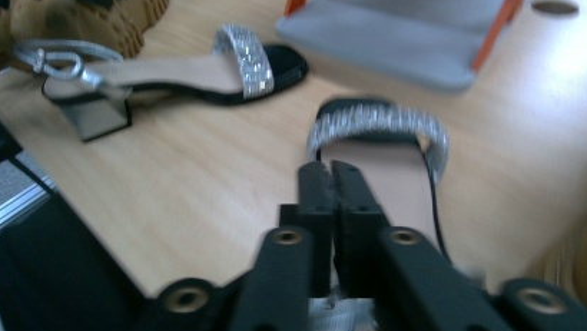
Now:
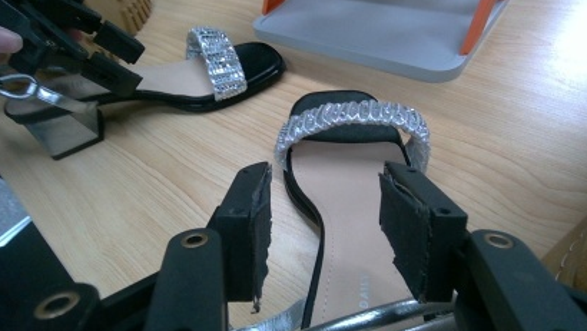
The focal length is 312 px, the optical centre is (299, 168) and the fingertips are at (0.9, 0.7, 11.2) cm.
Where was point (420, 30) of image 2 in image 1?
[434, 46]
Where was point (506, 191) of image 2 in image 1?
[510, 196]
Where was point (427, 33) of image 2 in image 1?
[440, 49]
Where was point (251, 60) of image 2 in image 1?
[277, 61]
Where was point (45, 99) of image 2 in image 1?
[86, 83]
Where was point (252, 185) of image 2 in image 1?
[318, 184]
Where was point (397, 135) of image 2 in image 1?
[416, 140]
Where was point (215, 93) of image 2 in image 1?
[244, 89]
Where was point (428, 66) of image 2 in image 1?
[442, 79]
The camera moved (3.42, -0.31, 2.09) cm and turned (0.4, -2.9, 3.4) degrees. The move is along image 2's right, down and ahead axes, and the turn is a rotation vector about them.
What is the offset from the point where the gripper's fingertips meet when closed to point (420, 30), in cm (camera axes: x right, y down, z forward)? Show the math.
In image 1: (434, 46)
Lens distortion: small
With the camera's turn undone = (434, 46) rotated by (-0.4, 2.9, -3.4) degrees = (445, 37)
Disparity in x = 445 - 420 = 25 px
Pixels from centre = 445 - 299 = 146 px
Depth = (focal length * move right - pixels from centre * move ahead) / disparity = (312 * 3.42 - 146 * 2.09) / 25 = (1067.04 - 305.14) / 25 = 761.9 / 25 = 30.5 cm
Right of the camera = (x - centre x) * depth / focal length = (420 - 299) * 30.5 / 312 = 11.8 cm
Down from the camera = (y - centre y) * depth / focal length = (30 - 168) * 30.5 / 312 = -13.5 cm
Offset = (right, down, depth) - fingertips = (11.8, -13.5, 30.5) - (0.9, 0.7, 11.2) = (10.9, -14.2, 19.3) cm
Between the fingers? no
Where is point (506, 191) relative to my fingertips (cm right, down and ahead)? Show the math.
In image 1: (510, 196)
Lens distortion: small
With the camera's turn undone = (510, 196) rotated by (-0.4, 2.9, -3.4) degrees = (535, 186)
Disparity in x = 535 - 506 = 29 px
Pixels from centre = 535 - 299 = 236 px
Depth = (focal length * move right - pixels from centre * move ahead) / disparity = (312 * 3.42 - 236 * 2.09) / 29 = (1067.04 - 493.24) / 29 = 573.8 / 29 = 19.8 cm
Right of the camera = (x - centre x) * depth / focal length = (506 - 299) * 19.8 / 312 = 13.1 cm
Down from the camera = (y - centre y) * depth / focal length = (191 - 168) * 19.8 / 312 = 1.5 cm
Offset = (right, down, depth) - fingertips = (13.1, 1.5, 19.8) - (0.9, 0.7, 11.2) = (12.2, 0.8, 8.6) cm
Between the fingers? no
